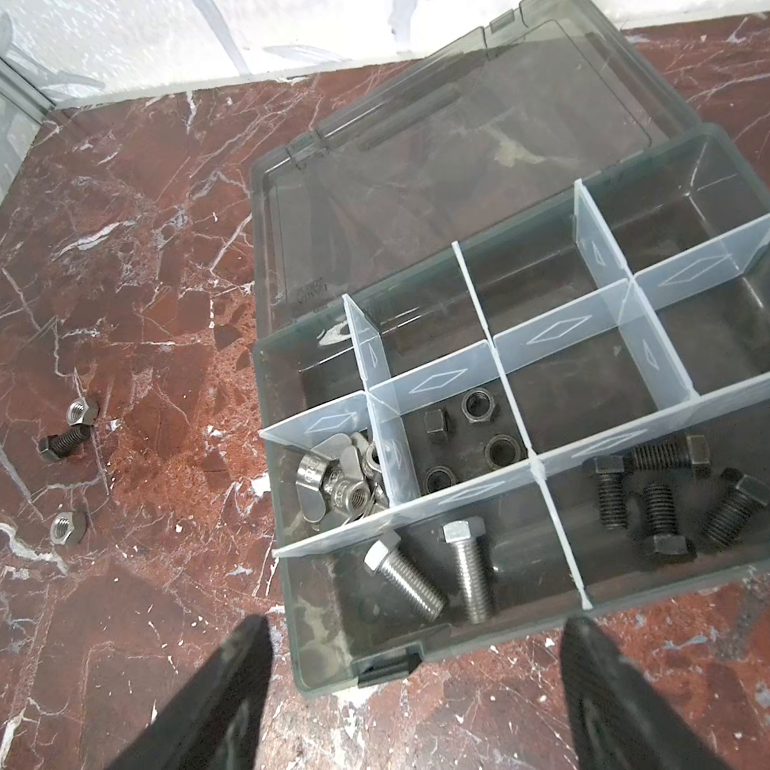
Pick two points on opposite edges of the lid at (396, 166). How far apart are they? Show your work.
True span ≈ 31.7 cm
Edges: (254, 236), (635, 52)
Span in the image = √((635 - 254)² + (236 - 52)²) = 423 px
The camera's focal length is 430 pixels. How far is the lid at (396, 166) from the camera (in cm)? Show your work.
Distance from the camera = focal length × true span / span in the image = 430 × 31.7 / 423 = 32.2 cm
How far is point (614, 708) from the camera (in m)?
0.069
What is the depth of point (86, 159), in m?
0.539
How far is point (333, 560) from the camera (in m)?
0.278
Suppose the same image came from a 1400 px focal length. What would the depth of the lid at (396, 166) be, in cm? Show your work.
Distance from the camera = focal length × true span / span in the image = 1400 × 31.7 / 423 = 104.9 cm
